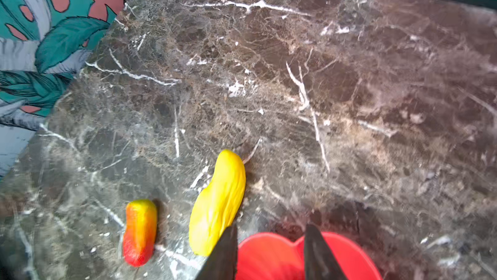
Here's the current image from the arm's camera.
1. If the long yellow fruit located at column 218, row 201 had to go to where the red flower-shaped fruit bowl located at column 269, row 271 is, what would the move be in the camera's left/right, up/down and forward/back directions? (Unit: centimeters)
6.6 cm right, 7.1 cm down, 1.9 cm back
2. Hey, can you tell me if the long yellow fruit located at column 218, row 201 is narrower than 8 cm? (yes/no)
yes
